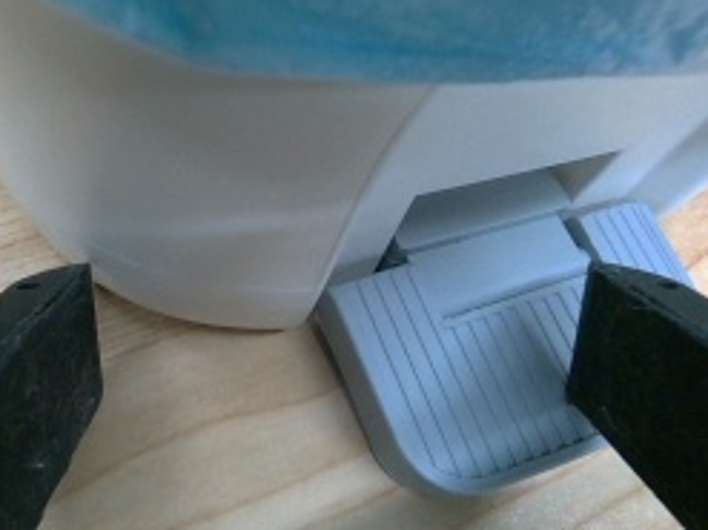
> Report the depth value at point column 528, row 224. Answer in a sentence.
Seen from the camera, point column 528, row 224 lies at a depth of 0.109 metres.
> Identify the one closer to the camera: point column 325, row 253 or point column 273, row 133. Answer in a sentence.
Of point column 273, row 133 and point column 325, row 253, the one nearer the lens is point column 273, row 133.
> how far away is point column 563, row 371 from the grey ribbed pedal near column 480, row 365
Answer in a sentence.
The distance from the grey ribbed pedal near column 480, row 365 to point column 563, row 371 is 0.013 metres.
